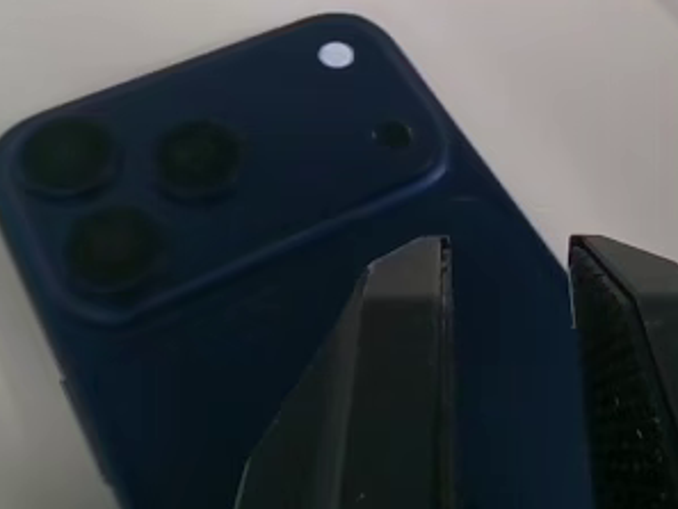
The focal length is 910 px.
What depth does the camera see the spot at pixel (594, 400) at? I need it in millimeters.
85
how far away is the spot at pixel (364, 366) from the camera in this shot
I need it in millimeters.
71
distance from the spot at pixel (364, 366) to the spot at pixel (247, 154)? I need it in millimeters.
92
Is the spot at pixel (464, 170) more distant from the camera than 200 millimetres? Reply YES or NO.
NO
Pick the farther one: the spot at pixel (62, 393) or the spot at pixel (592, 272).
spot at pixel (62, 393)
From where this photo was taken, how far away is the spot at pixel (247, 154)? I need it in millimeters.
158
